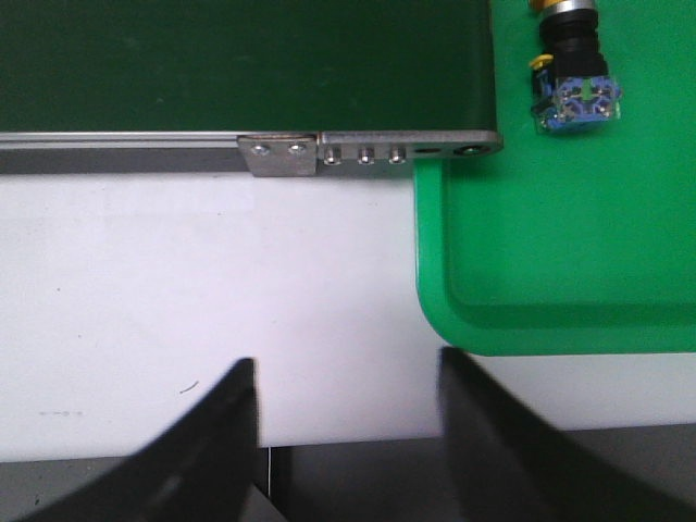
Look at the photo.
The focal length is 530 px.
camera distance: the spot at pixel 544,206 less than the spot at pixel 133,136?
no
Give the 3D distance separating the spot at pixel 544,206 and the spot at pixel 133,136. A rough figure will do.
approx. 0.22 m
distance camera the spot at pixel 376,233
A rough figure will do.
approx. 0.29 m
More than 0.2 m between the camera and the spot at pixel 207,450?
no
